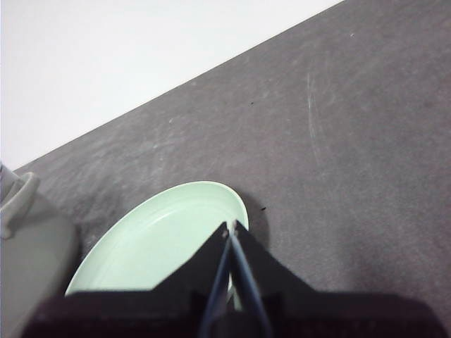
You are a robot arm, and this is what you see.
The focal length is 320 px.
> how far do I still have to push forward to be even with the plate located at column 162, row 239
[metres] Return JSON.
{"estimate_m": 0.18}
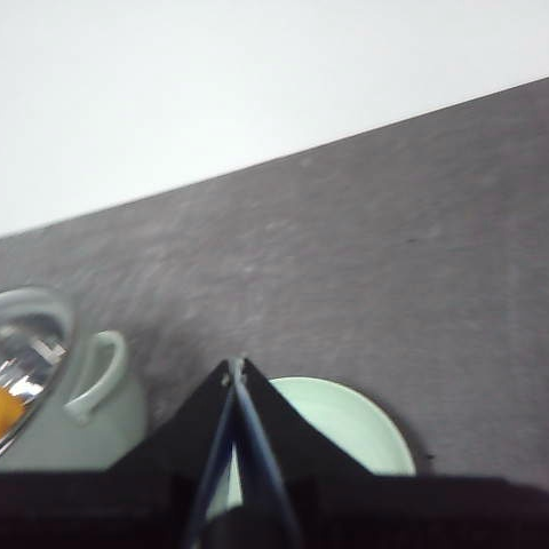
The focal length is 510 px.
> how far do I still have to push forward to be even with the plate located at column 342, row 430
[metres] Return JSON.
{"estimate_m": 0.21}
